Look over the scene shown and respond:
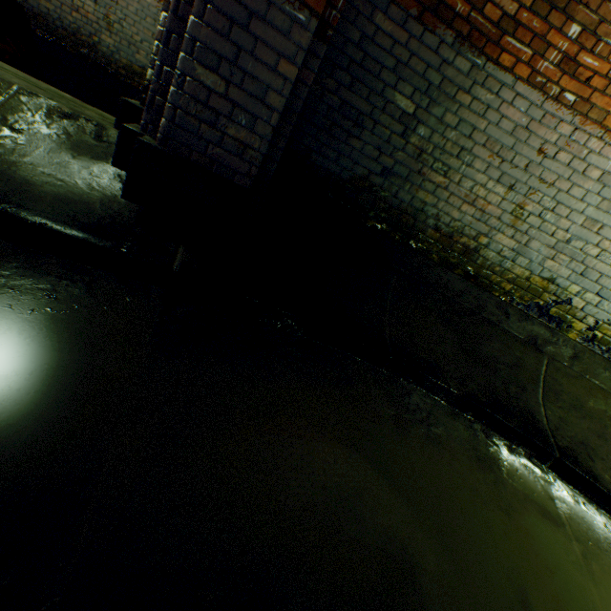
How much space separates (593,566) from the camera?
140cm

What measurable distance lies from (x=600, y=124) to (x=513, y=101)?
0.77 m

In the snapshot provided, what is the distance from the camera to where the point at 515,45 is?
2545 millimetres

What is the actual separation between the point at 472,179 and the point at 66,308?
3350 mm

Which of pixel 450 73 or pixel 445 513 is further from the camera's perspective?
pixel 450 73

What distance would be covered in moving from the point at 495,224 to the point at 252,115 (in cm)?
254

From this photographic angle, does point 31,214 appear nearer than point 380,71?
Yes

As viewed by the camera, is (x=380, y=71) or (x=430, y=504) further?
(x=380, y=71)

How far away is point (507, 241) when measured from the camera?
3096mm

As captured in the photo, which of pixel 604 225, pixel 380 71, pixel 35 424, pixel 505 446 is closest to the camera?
pixel 35 424

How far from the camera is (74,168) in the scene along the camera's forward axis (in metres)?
1.95

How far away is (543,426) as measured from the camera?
2.25 meters

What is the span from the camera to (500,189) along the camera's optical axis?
297 centimetres

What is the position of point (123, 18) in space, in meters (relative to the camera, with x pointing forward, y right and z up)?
(5.62, -3.35, 5.28)

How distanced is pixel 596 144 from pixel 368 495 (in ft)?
11.6

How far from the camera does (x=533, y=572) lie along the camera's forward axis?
47.2 inches

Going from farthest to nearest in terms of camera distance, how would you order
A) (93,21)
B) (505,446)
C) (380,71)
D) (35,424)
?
(93,21) → (380,71) → (505,446) → (35,424)

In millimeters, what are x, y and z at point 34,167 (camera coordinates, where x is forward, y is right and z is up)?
(1779, -1576, 803)

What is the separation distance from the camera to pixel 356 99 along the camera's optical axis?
106 inches

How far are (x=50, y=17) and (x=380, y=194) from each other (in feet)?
23.1

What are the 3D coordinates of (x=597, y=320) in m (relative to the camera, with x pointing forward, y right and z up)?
(2.97, 2.83, -0.14)

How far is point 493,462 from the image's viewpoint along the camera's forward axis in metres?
1.76

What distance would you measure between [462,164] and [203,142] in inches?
93.3
